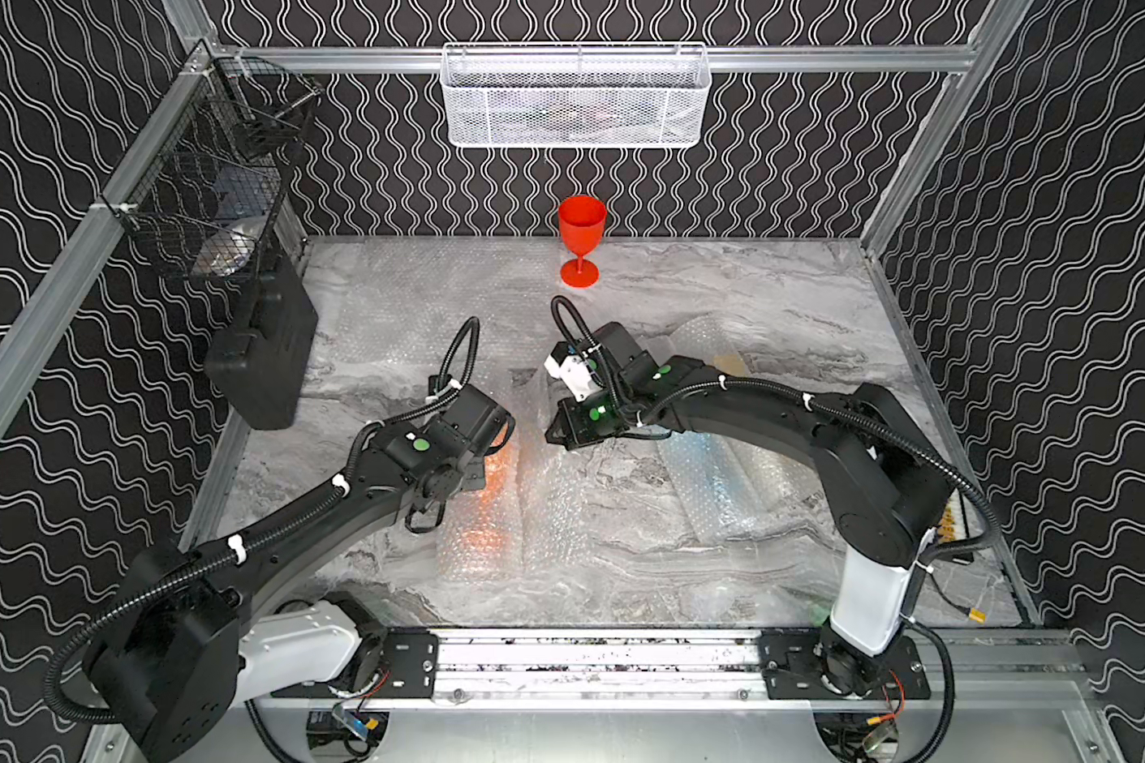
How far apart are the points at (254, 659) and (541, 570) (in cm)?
39.4
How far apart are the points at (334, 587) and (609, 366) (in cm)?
48.7
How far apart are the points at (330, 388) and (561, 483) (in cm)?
43.8
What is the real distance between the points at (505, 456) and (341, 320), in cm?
42.2
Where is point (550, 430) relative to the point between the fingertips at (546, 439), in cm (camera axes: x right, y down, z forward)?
0.6, -1.6, -1.7
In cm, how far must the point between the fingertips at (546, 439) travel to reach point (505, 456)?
6.6
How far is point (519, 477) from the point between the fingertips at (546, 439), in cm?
6.7
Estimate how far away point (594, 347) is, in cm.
73.3
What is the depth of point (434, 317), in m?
1.099
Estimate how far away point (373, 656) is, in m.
0.665
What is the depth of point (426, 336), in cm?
107.6
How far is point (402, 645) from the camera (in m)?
0.778
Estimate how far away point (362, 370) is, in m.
1.049
